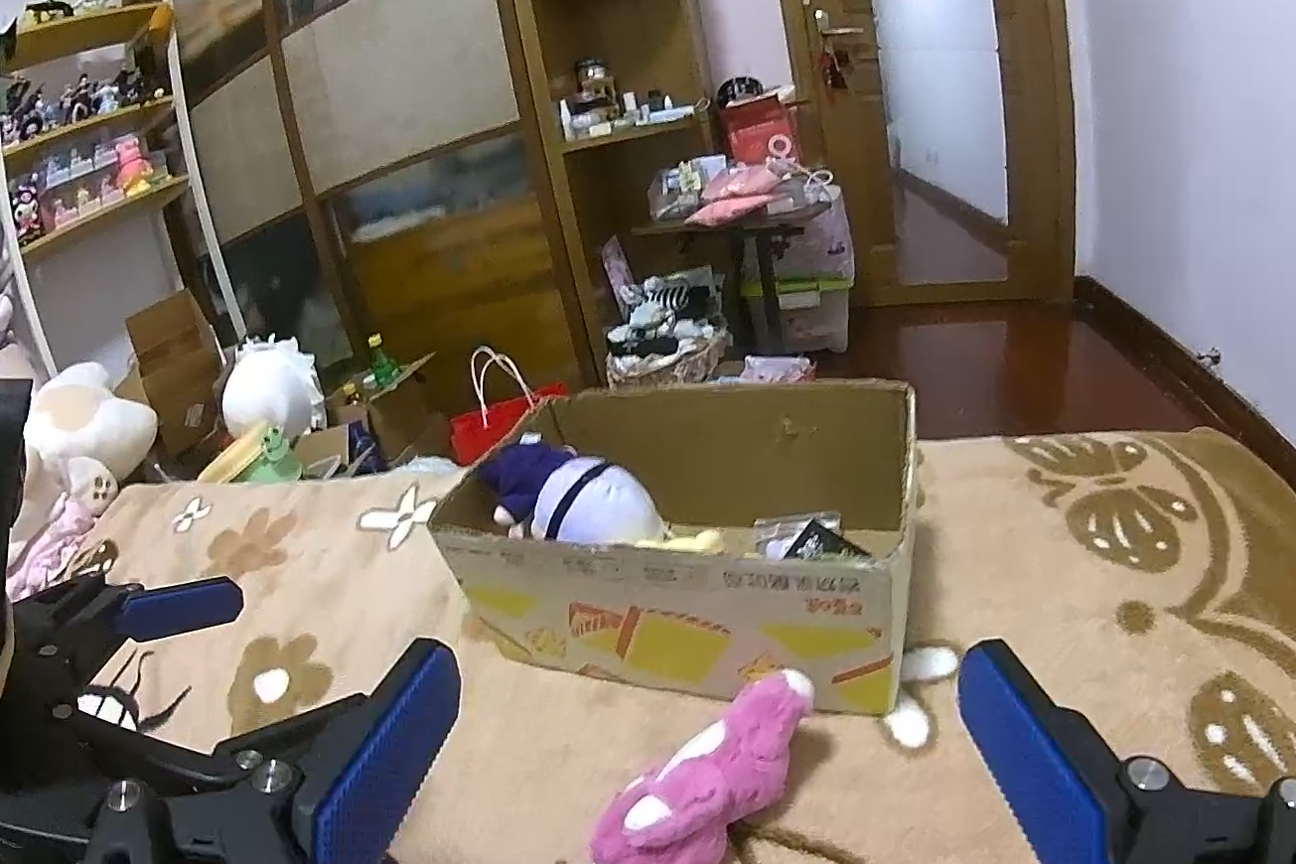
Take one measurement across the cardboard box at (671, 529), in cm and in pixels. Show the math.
Actual span ≈ 17.9 cm
Edge pixels: (661, 686), (681, 386)
Span in pixels = sqrt((681 - 661)^2 + (686 - 386)^2) = 301 px
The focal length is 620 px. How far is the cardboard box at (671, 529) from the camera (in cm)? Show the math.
Distance from the camera = focal length * actual span / span in pixels = 620 * 17.9 / 301 = 36.9 cm
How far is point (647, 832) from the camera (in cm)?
19.8
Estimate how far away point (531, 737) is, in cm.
30.6
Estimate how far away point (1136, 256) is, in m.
1.426
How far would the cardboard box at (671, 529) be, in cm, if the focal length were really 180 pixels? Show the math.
Distance from the camera = focal length * actual span / span in pixels = 180 * 17.9 / 301 = 10.7 cm
